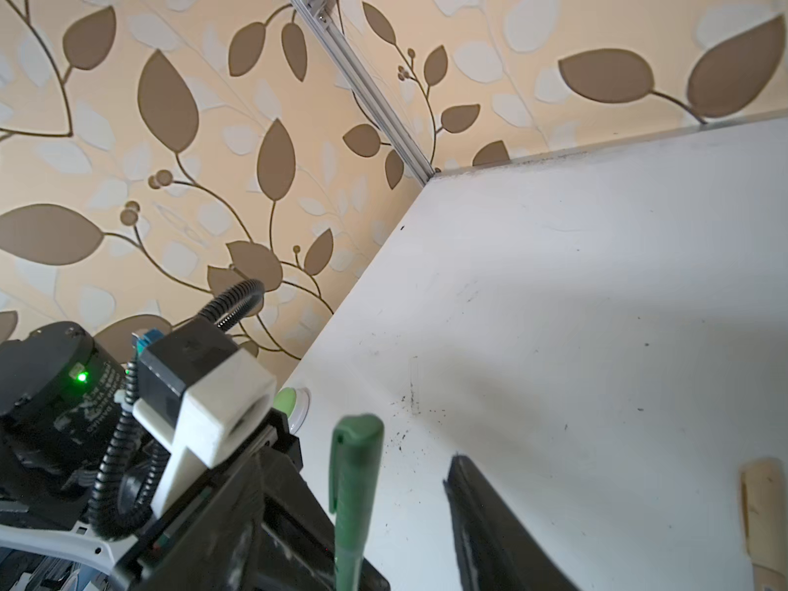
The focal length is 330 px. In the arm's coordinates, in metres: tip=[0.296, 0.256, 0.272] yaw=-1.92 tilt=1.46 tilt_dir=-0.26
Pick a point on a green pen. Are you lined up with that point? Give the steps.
Green pen: at (359, 432)
Going straight down, the gripper lands at: (352, 476)
Offset right in the image ≈ 0.010 m
Offset up in the image ≈ 0.005 m
Image right, in the arm's axes = (cos(yaw), sin(yaw)) = (cos(-1.92), sin(-1.92)) = (-0.342, -0.940)
Image up, in the arm's axes = (-sin(yaw), cos(yaw)) = (0.940, -0.342)
Move = offset right · image right + offset up · image up = 0.010 · (-0.342, -0.940) + 0.005 · (0.940, -0.342) = (0.001, -0.011) m
New position = tip + move = (0.296, 0.256) + (0.001, -0.011) = (0.297, 0.245) m
Length of the move = √(0.001² + (-0.011)²) = 0.011 m
Lined up (within 0.02 m)? 0.011 < 0.02, so yes
